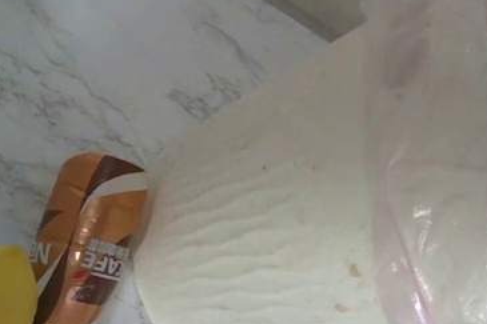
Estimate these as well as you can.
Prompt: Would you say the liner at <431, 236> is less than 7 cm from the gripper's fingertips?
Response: No.

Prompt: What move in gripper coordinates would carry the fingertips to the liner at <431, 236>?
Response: Right by 6.0 cm, then down by 6.7 cm, then forward by 8.4 cm.

